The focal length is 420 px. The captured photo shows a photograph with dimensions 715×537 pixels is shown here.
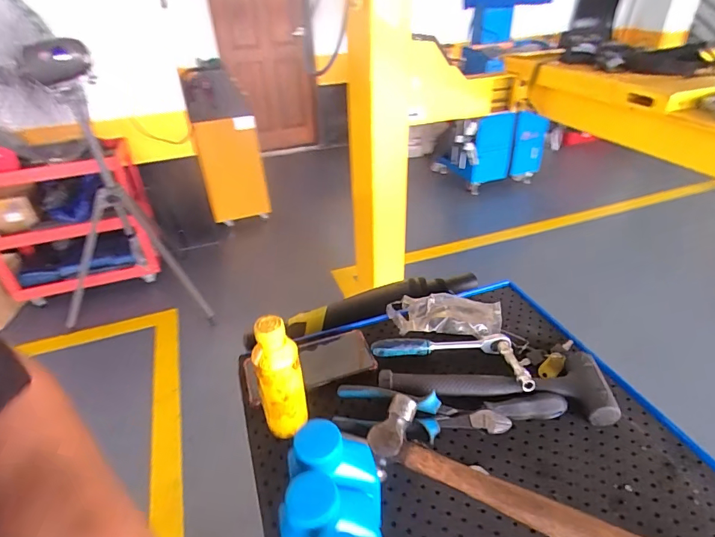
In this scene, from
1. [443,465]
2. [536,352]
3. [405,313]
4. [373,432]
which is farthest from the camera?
[405,313]

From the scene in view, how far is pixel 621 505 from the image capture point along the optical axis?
0.424 m

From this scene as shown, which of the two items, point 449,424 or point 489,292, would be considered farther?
point 489,292

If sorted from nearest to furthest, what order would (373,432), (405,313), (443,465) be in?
(443,465), (373,432), (405,313)

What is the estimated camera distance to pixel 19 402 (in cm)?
29.4

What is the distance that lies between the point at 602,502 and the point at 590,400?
0.355 ft

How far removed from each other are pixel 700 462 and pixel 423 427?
0.973 feet

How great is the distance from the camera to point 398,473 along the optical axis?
45.5cm

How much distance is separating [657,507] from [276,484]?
1.270 feet

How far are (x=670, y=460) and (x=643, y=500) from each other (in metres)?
0.065

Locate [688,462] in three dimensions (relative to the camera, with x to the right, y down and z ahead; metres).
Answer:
(0.358, 0.210, 0.455)

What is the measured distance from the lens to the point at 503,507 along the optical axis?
15.11 inches

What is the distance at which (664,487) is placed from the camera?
434 mm

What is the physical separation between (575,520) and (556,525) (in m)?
0.016

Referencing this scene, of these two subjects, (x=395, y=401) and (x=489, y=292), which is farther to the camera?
(x=489, y=292)

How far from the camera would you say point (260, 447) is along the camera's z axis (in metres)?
0.501

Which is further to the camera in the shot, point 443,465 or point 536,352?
point 536,352

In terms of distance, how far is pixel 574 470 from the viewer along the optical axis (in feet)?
1.487

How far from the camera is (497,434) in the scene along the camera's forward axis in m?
0.486

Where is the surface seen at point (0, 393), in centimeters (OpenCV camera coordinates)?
(-24.0, 8.4, 28.2)

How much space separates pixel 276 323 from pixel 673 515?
43.6 cm

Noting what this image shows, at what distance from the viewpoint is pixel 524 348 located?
1.956ft

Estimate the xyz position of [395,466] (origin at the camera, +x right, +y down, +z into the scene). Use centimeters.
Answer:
(4.2, 21.6, 45.8)
